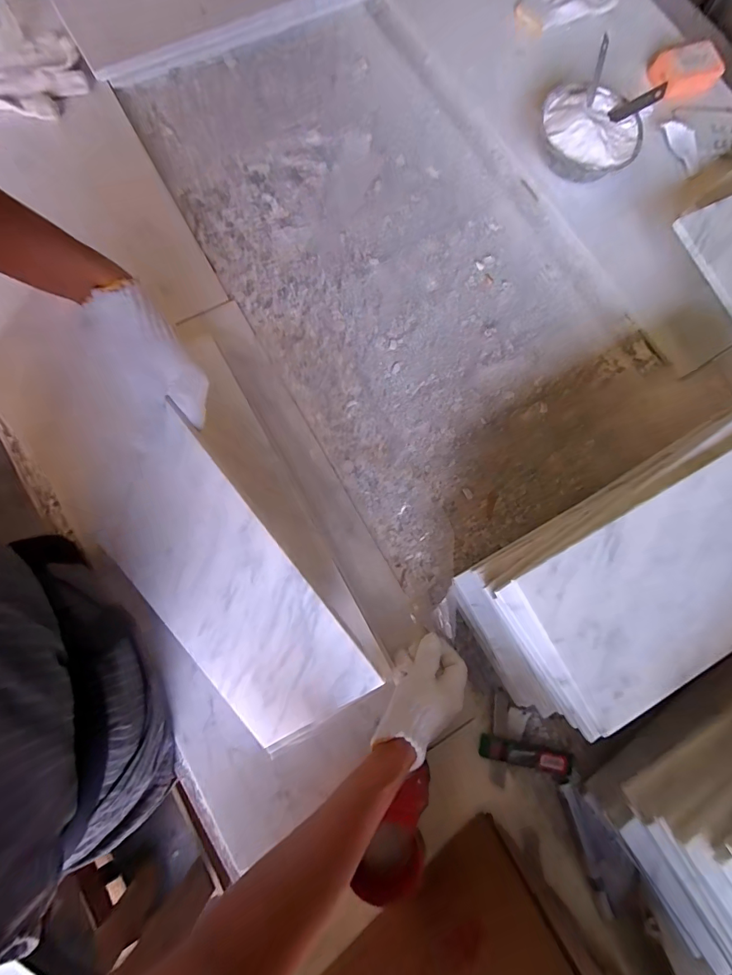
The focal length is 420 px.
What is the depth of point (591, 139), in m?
0.590
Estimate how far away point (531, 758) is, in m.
0.478
